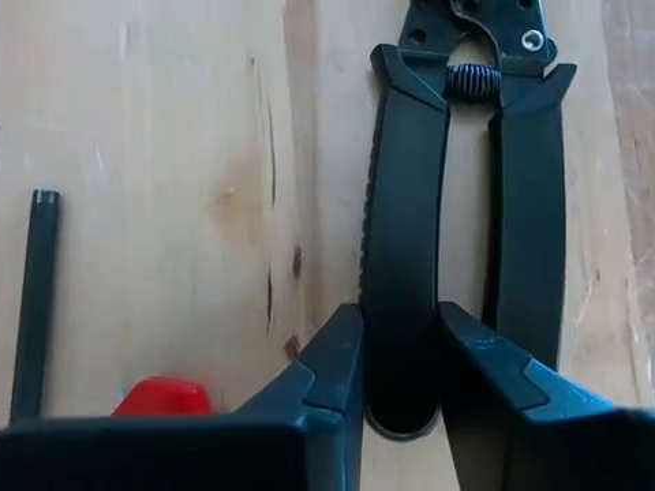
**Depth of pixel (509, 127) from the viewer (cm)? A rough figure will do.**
11 cm, roughly.

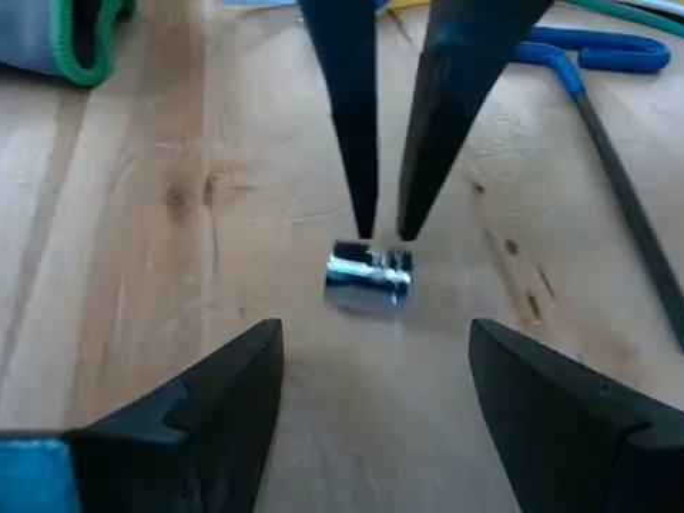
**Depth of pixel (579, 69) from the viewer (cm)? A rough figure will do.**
22 cm, roughly.

